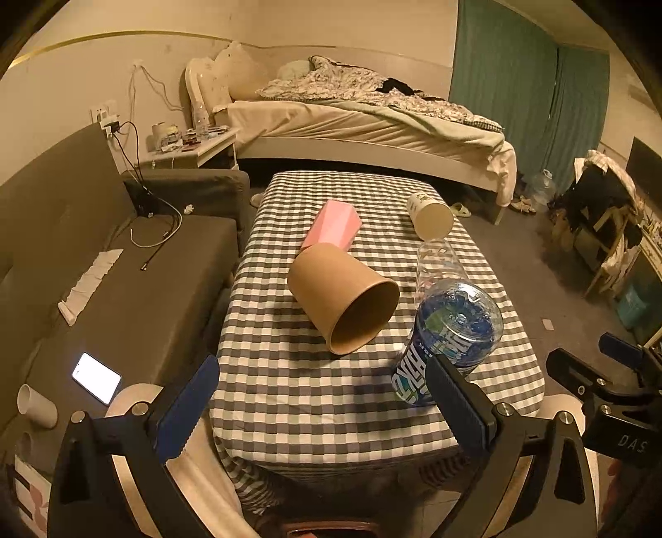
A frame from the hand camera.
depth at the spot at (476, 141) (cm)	111.4
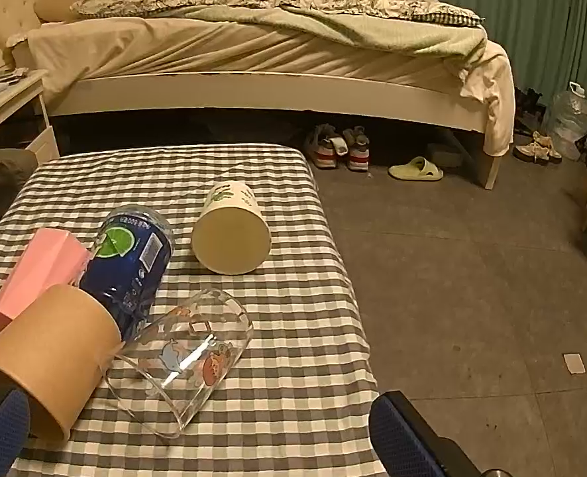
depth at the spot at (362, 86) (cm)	138.0
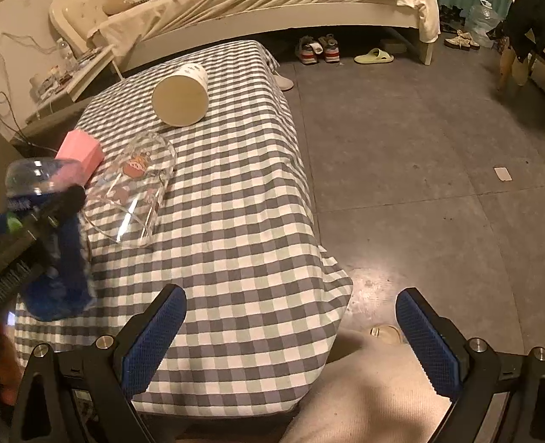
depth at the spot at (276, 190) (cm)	22.7
